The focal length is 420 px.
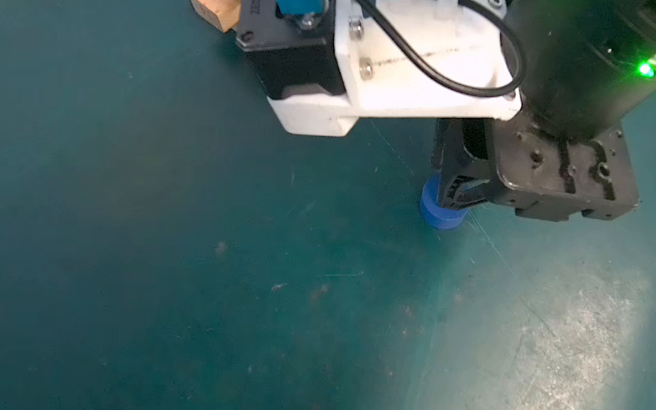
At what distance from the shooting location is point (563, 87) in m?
0.12

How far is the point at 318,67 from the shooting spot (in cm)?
14.1

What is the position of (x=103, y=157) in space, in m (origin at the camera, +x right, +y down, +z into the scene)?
(-0.126, -0.026, 0.283)

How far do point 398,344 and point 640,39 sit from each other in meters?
0.18

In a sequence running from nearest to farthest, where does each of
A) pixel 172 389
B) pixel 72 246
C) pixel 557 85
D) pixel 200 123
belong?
pixel 557 85 → pixel 172 389 → pixel 72 246 → pixel 200 123

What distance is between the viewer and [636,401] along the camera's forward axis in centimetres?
20.4

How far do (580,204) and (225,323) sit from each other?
18.8 centimetres

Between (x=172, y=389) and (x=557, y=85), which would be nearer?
(x=557, y=85)

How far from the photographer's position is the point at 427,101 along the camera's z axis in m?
0.14

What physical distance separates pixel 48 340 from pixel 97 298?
2.7 cm

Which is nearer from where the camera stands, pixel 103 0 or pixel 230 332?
pixel 230 332

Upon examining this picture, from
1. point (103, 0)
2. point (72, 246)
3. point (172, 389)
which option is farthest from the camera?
point (103, 0)

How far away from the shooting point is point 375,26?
0.451 ft

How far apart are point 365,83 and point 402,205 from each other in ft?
0.42

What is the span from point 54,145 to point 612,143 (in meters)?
0.30

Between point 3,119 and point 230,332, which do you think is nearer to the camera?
point 230,332

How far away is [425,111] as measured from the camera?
14.1 cm

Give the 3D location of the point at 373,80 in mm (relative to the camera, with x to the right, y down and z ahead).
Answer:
(16, -39, 142)

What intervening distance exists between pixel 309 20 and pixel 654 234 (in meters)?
0.25

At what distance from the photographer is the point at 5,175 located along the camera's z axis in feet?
0.93

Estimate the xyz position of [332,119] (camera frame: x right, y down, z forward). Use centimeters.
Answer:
(0.3, -2.8, 15.5)

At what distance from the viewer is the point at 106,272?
0.843 ft

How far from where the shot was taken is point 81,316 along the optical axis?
0.818 feet
